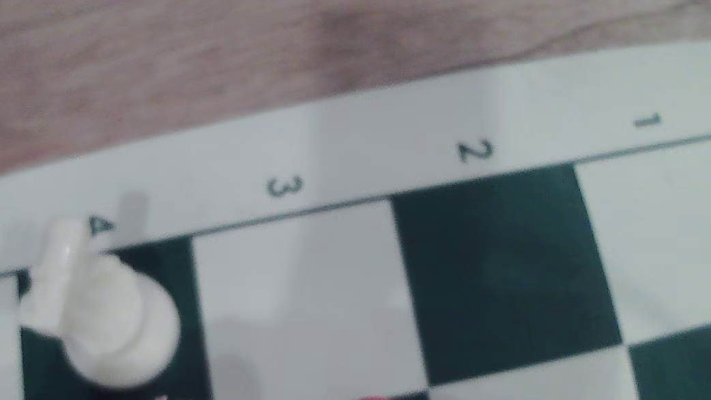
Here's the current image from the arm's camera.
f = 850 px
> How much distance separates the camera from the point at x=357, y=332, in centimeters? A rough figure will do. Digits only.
15
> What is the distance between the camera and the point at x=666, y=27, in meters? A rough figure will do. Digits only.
0.17
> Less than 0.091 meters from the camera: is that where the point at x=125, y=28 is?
No
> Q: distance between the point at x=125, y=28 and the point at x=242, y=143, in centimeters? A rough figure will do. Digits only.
4
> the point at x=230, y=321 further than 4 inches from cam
Yes
